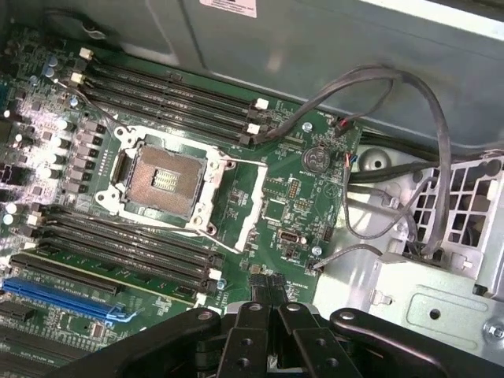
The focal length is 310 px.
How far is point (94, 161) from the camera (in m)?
0.255
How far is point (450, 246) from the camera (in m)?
0.197
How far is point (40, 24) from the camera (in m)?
0.244
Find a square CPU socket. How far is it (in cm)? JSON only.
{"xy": [167, 177], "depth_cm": 25.3}
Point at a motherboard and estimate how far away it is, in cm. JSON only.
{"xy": [144, 204], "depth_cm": 25.2}
